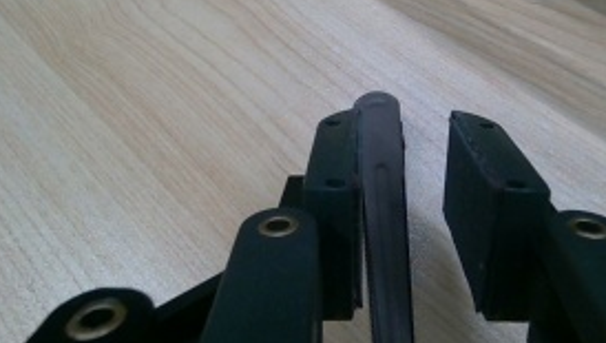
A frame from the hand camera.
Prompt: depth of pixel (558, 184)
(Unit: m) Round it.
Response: Around 0.12 metres.

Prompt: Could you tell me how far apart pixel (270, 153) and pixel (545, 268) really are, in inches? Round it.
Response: Around 3 inches.

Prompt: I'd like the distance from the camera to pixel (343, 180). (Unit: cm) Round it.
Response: Around 8 centimetres.

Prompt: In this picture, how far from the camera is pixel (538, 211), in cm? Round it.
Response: Around 7 centimetres.

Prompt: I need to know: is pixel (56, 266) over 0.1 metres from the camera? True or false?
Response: True.

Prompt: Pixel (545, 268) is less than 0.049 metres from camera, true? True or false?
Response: False.

